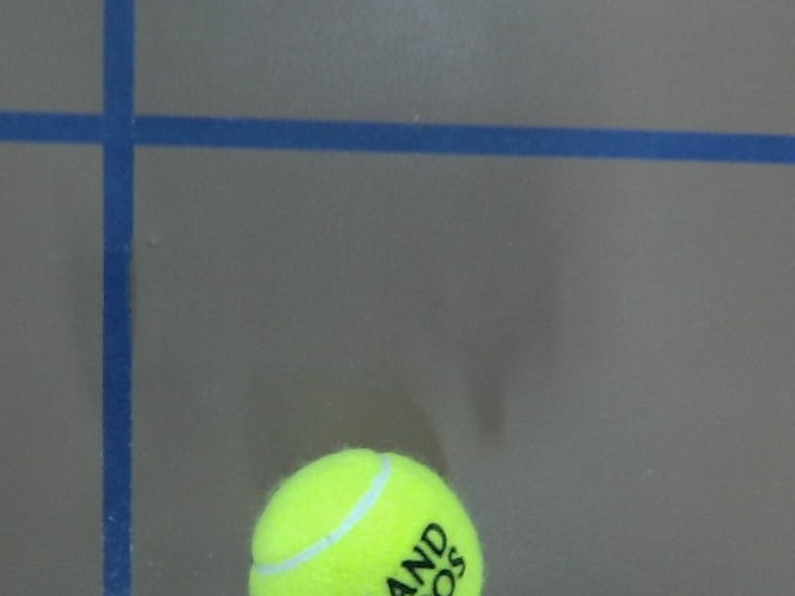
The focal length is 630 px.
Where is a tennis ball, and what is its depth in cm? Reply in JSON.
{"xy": [368, 554], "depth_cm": 16.3}
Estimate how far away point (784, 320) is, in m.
0.23
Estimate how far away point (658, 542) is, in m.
0.23
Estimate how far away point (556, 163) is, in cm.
21.9
